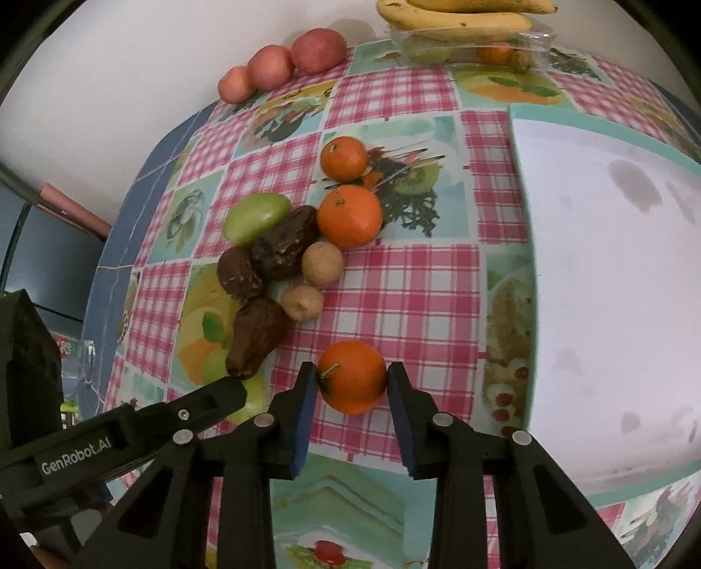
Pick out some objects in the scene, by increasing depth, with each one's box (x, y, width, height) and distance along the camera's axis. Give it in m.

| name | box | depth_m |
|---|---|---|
| dark brown dried date | [226, 297, 64, 83] | 0.140 |
| dark brown dried date | [250, 206, 69, 75] | 0.153 |
| dark brown dried date | [216, 247, 48, 55] | 0.164 |
| green oval fruit | [223, 193, 68, 53] | 0.170 |

